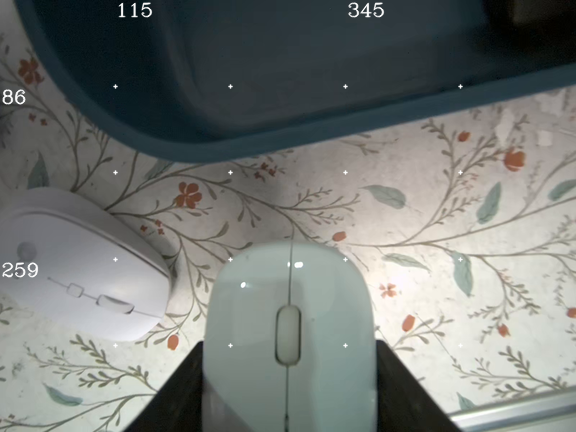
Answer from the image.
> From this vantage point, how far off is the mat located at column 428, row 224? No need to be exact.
14 centimetres
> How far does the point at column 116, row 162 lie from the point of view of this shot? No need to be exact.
14 centimetres
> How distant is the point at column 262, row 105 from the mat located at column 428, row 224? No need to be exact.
12 centimetres
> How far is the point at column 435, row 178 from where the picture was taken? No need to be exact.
14 centimetres
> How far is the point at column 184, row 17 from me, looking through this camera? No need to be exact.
12 centimetres
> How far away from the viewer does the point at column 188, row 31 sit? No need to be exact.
13 centimetres
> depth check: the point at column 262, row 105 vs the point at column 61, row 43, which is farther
the point at column 262, row 105
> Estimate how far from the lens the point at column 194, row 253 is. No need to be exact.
15 centimetres
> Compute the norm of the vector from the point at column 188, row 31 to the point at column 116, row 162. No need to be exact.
8 centimetres
